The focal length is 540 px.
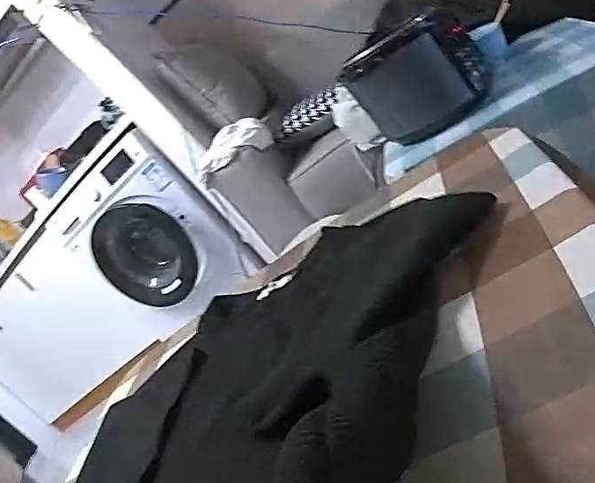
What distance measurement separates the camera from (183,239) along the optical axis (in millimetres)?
2385

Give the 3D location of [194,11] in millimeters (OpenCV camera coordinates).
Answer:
(-525, -1260, 2667)

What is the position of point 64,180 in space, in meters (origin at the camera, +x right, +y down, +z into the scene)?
(-1.167, -0.367, 2.573)

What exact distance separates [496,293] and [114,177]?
230.0 centimetres

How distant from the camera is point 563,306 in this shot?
0.926 feet

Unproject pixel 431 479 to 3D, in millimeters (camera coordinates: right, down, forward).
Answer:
(67, 114, 239)

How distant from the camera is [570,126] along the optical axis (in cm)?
94.6

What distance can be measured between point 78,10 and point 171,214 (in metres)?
1.072

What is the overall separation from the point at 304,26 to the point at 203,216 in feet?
3.640

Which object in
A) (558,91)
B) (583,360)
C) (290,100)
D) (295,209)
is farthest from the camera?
(290,100)

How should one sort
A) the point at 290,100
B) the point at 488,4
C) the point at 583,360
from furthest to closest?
the point at 290,100
the point at 488,4
the point at 583,360

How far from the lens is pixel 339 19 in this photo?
257.4cm

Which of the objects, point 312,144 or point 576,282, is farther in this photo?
point 312,144

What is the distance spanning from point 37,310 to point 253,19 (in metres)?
2.010

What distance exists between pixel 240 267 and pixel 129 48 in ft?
3.853

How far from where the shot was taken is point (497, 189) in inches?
18.43

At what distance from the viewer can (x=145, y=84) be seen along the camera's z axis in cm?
225.5

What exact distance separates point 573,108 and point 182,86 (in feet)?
5.933

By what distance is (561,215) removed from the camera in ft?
1.194

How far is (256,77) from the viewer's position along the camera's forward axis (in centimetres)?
272.3

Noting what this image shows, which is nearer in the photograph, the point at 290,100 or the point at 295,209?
the point at 295,209

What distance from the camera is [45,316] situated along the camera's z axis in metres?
2.903

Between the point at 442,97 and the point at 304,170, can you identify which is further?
the point at 304,170
